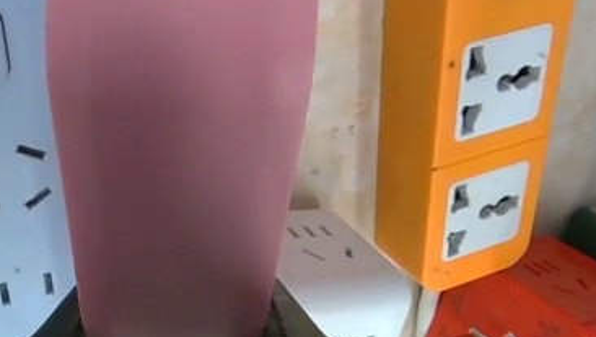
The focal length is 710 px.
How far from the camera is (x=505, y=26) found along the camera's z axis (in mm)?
230

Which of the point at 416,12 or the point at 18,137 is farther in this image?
the point at 416,12

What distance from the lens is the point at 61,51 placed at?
0.265 feet

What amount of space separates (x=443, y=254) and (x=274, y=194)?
0.18m

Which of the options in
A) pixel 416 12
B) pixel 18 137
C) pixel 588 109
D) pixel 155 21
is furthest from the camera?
pixel 588 109

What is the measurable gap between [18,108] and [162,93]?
0.10m

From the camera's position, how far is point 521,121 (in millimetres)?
253

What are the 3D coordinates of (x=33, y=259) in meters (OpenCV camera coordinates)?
(-0.074, 0.025, 0.188)

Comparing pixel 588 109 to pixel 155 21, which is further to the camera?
pixel 588 109

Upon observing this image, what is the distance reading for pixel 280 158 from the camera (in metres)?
0.09

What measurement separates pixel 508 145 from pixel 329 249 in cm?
7.4

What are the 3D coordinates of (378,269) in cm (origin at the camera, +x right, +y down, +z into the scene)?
(2.4, 3.2, 22.9)

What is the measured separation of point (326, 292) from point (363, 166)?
2.83 inches

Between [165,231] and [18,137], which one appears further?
[18,137]

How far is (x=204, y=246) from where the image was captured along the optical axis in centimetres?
10.1

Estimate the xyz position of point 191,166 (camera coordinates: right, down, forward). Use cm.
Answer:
(-1.4, 0.0, 9.2)

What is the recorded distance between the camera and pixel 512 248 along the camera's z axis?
28.2cm

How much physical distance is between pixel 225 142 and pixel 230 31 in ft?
0.05

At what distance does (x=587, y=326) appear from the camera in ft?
0.88

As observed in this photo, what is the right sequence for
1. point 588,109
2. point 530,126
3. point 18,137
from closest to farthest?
point 18,137
point 530,126
point 588,109

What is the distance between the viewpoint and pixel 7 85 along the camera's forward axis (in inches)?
6.45

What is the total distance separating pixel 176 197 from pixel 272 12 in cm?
2.8

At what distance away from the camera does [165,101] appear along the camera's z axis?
0.09 m
